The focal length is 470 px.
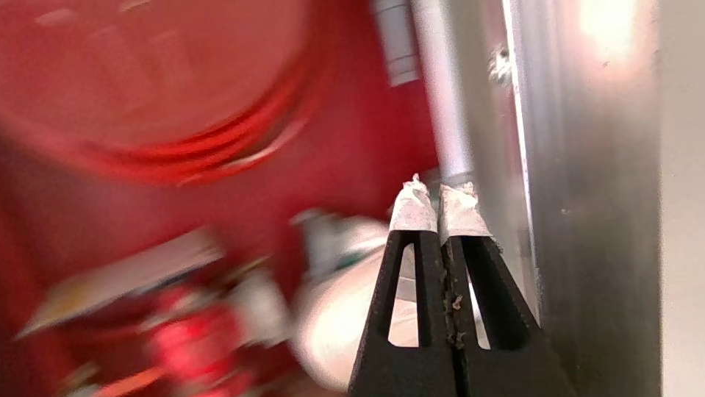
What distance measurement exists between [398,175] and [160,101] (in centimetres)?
36.1

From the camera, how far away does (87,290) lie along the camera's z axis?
1.902ft

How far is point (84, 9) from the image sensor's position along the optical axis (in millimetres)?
477

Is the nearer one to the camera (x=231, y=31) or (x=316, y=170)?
(x=231, y=31)

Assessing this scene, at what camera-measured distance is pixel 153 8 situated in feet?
1.620

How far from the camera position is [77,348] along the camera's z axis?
0.631m

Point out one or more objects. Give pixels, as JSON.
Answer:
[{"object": "open door", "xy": [584, 247]}]

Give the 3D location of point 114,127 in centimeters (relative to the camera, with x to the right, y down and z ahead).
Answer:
(-24.2, -7.2, 51.9)

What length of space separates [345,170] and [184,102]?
0.856ft

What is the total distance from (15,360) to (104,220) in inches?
7.28

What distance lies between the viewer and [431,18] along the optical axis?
66.5 cm

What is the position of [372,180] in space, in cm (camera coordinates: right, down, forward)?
(3.3, -2.7, 74.4)

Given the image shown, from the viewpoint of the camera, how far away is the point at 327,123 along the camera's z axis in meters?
0.696

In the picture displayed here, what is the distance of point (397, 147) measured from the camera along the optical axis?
0.743 meters

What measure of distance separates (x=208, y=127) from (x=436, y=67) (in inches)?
13.04

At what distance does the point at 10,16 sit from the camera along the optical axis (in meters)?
0.463

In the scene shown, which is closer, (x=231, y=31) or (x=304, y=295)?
(x=231, y=31)
